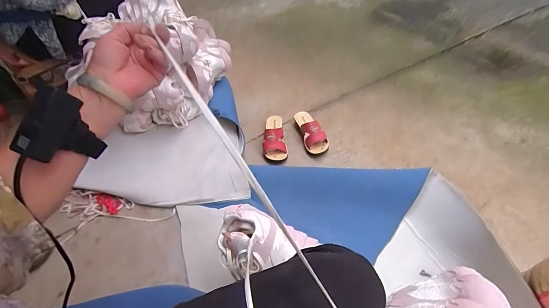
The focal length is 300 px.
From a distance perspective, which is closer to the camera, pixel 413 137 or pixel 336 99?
pixel 413 137

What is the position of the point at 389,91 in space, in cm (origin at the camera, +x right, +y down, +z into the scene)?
(49.9, -27.1, 129.4)

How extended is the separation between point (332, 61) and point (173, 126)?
788 millimetres

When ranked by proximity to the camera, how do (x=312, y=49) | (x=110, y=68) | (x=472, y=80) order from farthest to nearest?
(x=312, y=49) → (x=472, y=80) → (x=110, y=68)

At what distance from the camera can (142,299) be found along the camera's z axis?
51.6 centimetres

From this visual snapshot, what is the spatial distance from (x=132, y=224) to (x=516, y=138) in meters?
1.347

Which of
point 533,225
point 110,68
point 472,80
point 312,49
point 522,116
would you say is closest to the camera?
point 110,68

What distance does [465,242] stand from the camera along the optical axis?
0.753 m

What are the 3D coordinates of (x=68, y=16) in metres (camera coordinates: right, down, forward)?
(-0.771, -0.515, 1.146)

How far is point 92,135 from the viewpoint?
32.9cm

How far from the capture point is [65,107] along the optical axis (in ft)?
0.952

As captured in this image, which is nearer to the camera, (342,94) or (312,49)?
(342,94)

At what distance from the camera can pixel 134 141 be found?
1.217 m

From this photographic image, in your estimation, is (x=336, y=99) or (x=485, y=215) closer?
(x=485, y=215)

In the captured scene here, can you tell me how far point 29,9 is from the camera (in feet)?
3.491

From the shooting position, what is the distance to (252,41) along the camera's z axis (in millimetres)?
1646

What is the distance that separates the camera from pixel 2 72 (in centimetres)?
140.9

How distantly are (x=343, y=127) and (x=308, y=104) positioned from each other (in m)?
0.193

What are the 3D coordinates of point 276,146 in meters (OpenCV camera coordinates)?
(0.009, -0.026, 1.062)

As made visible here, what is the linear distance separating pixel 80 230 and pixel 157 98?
1.641ft

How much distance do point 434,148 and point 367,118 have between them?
0.262m

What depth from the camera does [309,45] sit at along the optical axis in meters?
1.626

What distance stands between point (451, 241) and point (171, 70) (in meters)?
1.039
